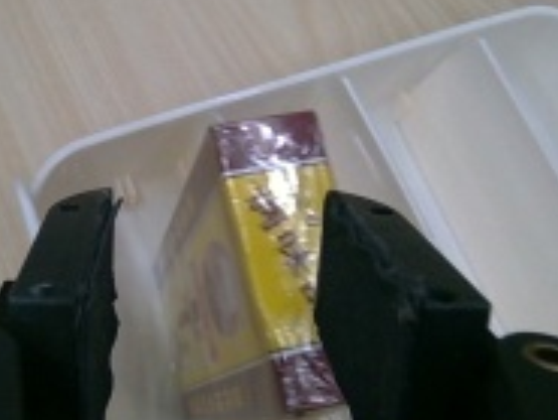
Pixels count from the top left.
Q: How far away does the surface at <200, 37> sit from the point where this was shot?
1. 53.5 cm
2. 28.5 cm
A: 2
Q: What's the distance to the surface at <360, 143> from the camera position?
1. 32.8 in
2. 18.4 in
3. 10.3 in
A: 3
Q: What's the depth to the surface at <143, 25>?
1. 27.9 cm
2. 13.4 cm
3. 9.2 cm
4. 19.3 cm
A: 1
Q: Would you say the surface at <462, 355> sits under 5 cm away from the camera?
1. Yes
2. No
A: 2
